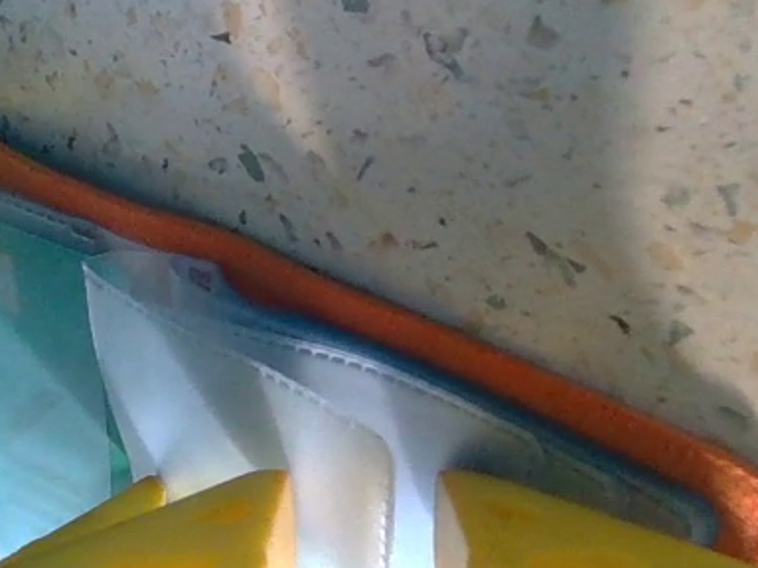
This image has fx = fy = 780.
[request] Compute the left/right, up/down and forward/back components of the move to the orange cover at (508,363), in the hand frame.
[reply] The fingertips need to go 1.6 centimetres right, 2.0 centimetres up and 0.2 centimetres forward.
